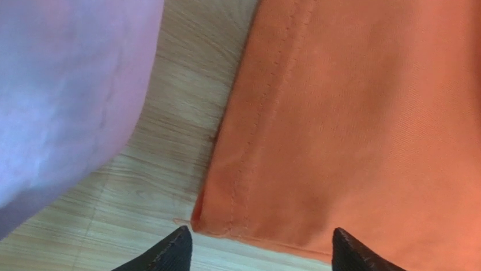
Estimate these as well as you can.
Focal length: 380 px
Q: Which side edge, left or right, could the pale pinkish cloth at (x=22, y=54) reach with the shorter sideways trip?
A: left
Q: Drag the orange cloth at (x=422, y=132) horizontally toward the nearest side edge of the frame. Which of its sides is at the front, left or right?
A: right
